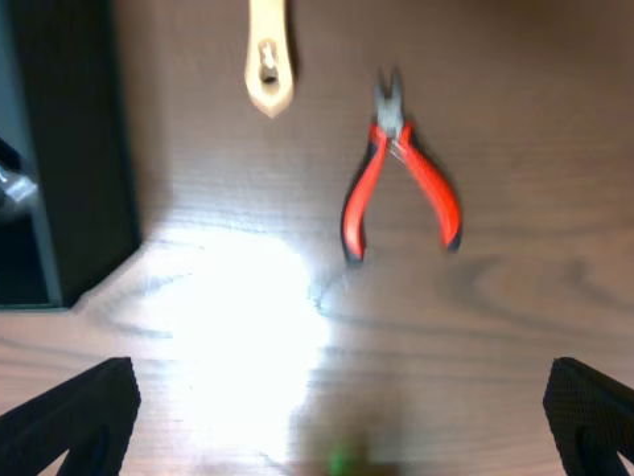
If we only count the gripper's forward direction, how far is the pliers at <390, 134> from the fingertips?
Around 7 inches

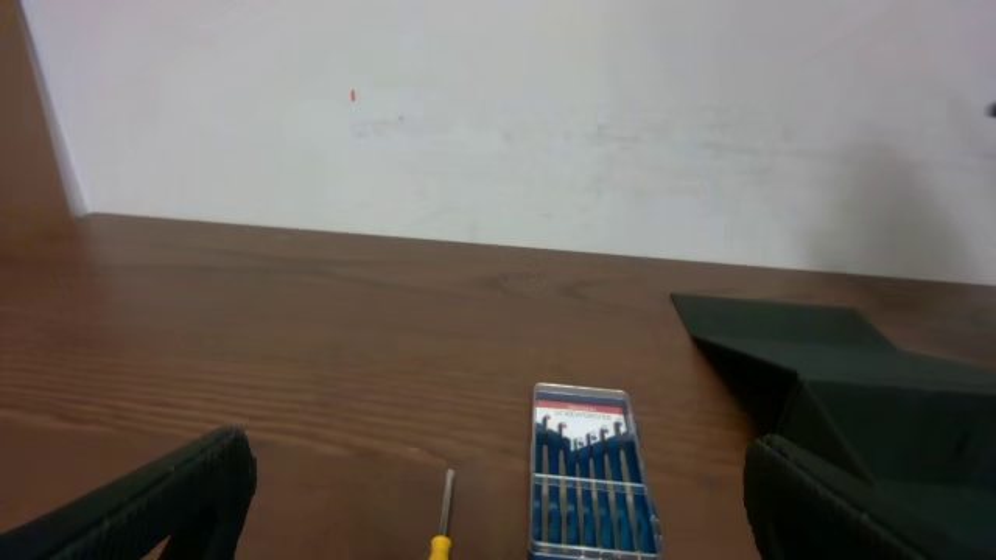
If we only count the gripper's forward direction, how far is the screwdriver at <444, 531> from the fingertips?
Around 5 inches

